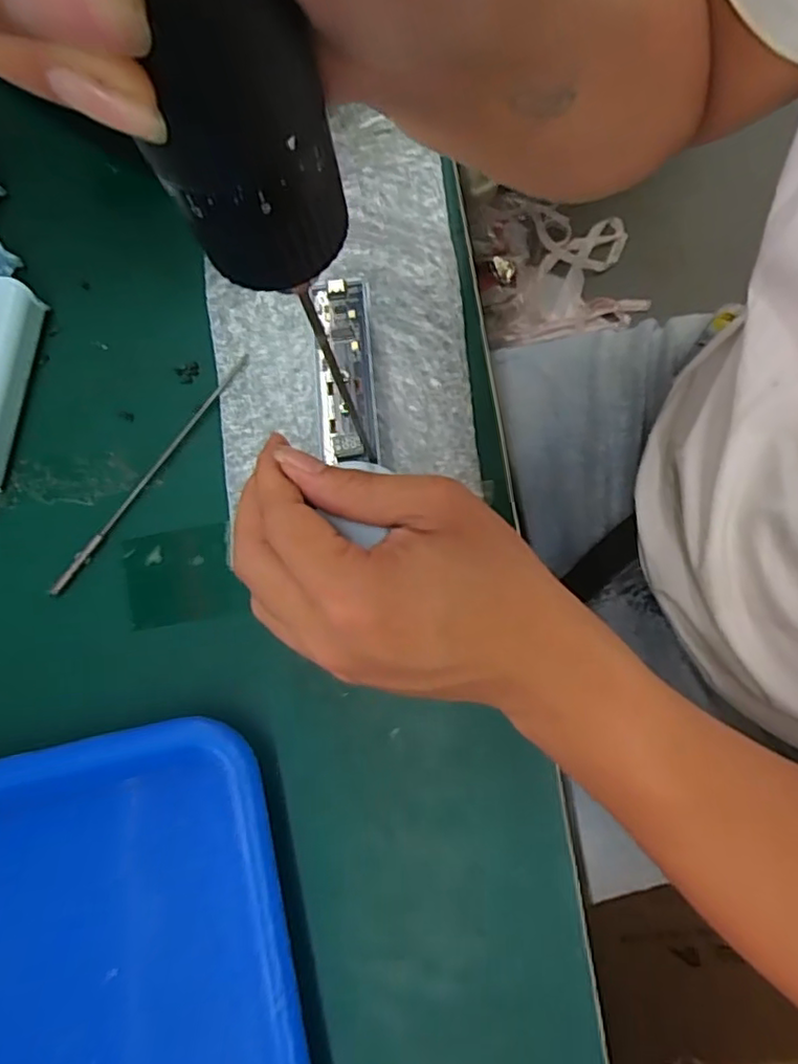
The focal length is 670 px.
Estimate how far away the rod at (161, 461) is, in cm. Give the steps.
Edge pixels: (247, 359), (52, 596)
True size ≈ 15.0 cm
Apparent size = sqrt((247 - 52)^2 + (596 - 359)^2) = 307 px
Depth = focal length * true size / apparent size = 670 * 15.0 / 307 = 32.7 cm
